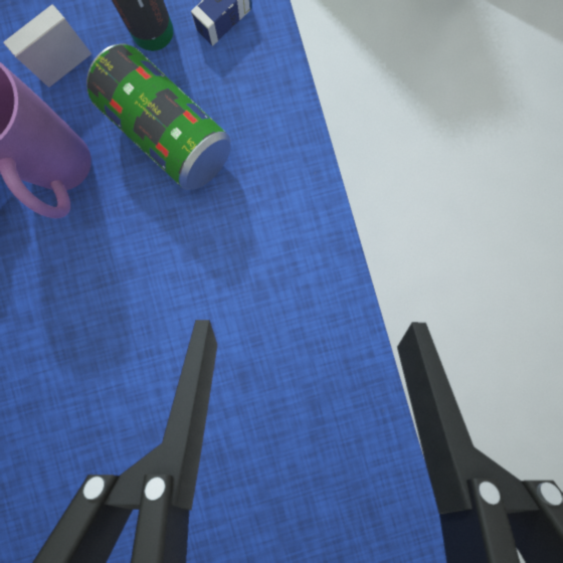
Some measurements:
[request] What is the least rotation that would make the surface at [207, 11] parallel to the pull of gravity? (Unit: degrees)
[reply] 90 deg
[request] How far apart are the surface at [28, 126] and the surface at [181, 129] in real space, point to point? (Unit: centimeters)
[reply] 11.1 cm
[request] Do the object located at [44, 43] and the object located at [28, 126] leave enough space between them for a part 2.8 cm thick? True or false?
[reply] true
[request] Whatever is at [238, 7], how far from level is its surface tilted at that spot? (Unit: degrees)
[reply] 89 deg
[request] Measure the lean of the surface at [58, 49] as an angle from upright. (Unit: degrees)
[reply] 0 deg
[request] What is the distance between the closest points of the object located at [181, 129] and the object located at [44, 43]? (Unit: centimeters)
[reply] 6.2 cm
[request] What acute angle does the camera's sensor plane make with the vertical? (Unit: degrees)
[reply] 88 deg
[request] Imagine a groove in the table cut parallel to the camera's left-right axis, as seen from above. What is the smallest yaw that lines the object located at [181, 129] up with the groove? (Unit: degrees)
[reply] 43 deg
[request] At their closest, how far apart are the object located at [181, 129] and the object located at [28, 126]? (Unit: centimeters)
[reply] 3.1 cm
